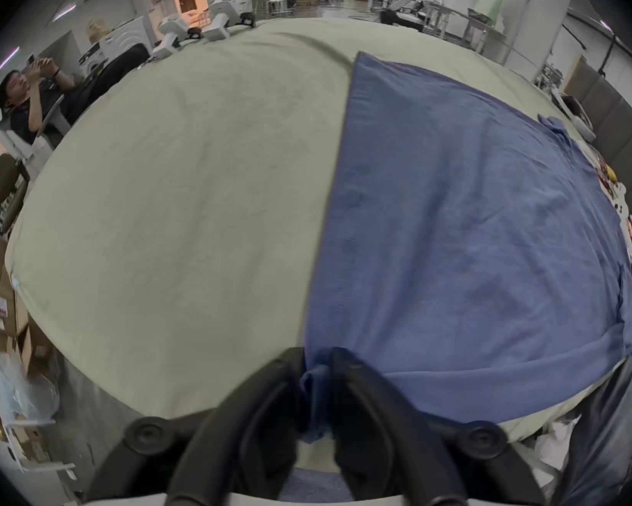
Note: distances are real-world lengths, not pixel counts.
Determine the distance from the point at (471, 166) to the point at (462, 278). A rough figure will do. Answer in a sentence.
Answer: The straight-line distance between the point at (471, 166) and the point at (462, 278) is 12 cm.
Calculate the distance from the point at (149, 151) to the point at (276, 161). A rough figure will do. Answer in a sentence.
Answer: The distance of the point at (149, 151) from the point at (276, 161) is about 16 cm.
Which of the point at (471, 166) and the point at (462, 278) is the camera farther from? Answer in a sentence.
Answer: Comparing how far the point at (471, 166) and the point at (462, 278) are from the camera, the farther is the point at (471, 166).
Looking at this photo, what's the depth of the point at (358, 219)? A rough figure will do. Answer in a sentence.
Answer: The depth at the point at (358, 219) is 14 cm.
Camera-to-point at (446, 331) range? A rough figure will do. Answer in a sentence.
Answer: The depth at the point at (446, 331) is 12 cm.
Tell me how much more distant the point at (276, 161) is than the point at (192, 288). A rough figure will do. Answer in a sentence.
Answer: From the viewpoint, the point at (276, 161) is farther than the point at (192, 288) by approximately 4 cm.
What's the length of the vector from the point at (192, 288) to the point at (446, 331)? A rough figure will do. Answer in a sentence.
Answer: A straight line from the point at (192, 288) to the point at (446, 331) would be 16 cm long.
